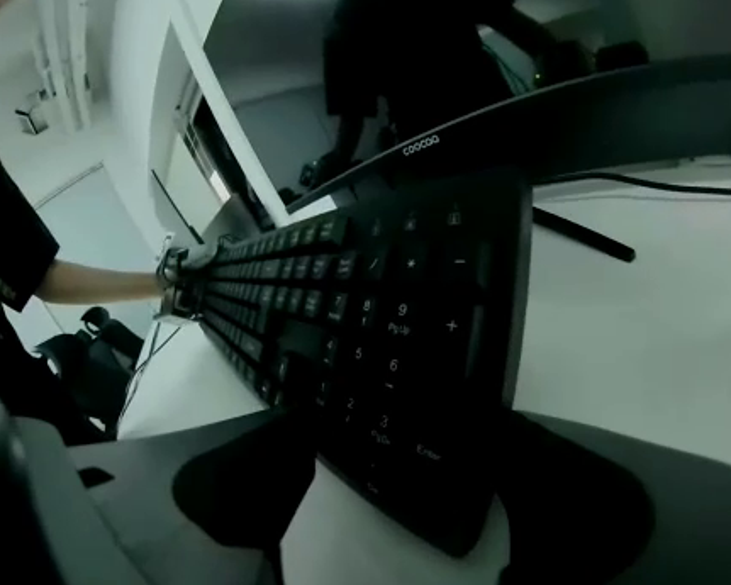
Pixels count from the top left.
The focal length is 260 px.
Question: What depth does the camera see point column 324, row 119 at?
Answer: approx. 28.2cm

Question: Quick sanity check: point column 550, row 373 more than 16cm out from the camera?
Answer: no

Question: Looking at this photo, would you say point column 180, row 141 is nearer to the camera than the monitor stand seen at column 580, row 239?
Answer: no

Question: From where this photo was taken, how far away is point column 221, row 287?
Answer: approx. 27.3cm

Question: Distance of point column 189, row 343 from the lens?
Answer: approx. 48.3cm

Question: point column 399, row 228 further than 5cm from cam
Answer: yes

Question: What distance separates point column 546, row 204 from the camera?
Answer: approx. 22.6cm

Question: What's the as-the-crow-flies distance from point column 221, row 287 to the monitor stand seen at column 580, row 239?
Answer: approx. 34.7cm

